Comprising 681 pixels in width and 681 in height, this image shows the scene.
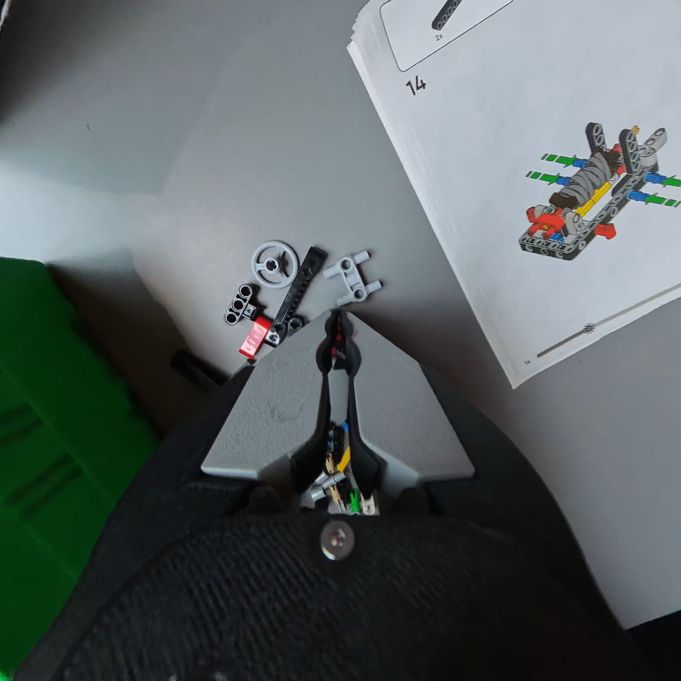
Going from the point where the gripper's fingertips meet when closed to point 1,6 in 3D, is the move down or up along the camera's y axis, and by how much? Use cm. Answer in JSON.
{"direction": "up", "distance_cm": 11.9}

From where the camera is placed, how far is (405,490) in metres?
0.060

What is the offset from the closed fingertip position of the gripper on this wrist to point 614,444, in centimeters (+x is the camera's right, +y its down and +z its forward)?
(17.8, 8.3, 3.3)

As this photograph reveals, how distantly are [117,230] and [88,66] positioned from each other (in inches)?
2.61

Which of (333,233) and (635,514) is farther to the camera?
(635,514)

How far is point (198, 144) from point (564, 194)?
7.07 inches

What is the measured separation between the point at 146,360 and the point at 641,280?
0.274 metres

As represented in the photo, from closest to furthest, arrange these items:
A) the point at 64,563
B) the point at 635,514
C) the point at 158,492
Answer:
the point at 158,492 < the point at 64,563 < the point at 635,514

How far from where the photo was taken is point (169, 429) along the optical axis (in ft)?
0.550

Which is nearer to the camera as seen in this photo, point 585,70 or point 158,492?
point 158,492

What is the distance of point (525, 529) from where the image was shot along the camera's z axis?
55mm

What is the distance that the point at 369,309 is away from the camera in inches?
6.14

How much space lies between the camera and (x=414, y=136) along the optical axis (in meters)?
0.134

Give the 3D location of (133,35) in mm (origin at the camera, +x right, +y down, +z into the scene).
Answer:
(-87, -129, 120)

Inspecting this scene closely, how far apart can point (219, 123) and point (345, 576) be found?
0.170m

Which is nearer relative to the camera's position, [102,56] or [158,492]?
[158,492]

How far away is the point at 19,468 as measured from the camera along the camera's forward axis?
0.094m

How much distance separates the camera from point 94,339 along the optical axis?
0.151 metres

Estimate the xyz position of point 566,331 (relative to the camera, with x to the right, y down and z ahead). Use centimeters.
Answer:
(12.8, -0.5, 16.2)

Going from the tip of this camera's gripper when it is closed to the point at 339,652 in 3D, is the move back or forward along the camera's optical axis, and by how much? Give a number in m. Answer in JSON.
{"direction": "back", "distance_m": 0.114}

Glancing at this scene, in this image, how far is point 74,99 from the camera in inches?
4.93

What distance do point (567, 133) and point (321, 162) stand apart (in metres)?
0.118

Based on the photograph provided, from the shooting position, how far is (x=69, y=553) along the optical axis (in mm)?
96

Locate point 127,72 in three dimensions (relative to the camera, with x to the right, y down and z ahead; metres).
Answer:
(-0.092, -0.116, 0.124)

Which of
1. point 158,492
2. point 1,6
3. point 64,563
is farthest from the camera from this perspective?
point 1,6

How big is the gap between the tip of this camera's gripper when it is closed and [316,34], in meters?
0.121

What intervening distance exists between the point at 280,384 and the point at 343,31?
0.152m
